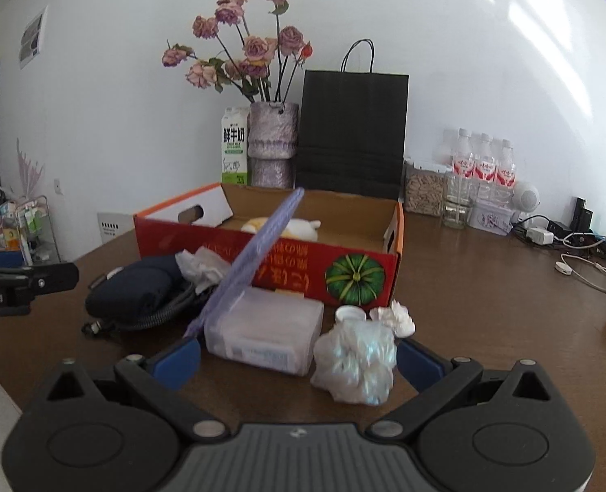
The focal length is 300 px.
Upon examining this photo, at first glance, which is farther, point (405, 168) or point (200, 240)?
point (405, 168)

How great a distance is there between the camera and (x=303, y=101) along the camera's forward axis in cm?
67.8

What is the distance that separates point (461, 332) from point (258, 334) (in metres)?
0.209

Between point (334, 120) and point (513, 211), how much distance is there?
51.8cm

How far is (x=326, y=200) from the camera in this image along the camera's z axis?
0.505 meters

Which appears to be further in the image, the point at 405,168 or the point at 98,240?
the point at 98,240

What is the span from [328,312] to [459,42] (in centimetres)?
77.3

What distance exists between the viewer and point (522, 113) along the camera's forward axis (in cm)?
59.5

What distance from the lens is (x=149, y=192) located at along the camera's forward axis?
3.403 ft

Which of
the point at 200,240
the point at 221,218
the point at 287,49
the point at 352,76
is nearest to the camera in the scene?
the point at 200,240

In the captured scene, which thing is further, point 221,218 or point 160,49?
point 160,49

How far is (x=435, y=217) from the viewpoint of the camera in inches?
26.47

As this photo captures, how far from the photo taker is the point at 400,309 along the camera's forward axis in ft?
0.901

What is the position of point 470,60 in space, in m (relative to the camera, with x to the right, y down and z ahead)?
(0.436, -0.495, 0.595)

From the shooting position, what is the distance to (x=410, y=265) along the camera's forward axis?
0.420 meters

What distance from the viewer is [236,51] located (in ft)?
2.496

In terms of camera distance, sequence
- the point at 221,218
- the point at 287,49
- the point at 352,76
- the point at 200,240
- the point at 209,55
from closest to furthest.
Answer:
the point at 200,240 < the point at 221,218 < the point at 287,49 < the point at 352,76 < the point at 209,55

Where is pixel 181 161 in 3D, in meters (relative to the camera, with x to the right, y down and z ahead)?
(-0.410, -0.294, 0.950)

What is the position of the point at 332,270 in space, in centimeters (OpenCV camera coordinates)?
(2.9, 2.4, 29.4)

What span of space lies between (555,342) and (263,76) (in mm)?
738

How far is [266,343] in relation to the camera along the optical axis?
21.6 centimetres

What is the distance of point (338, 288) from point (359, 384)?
12.7 centimetres

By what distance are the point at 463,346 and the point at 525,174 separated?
668mm
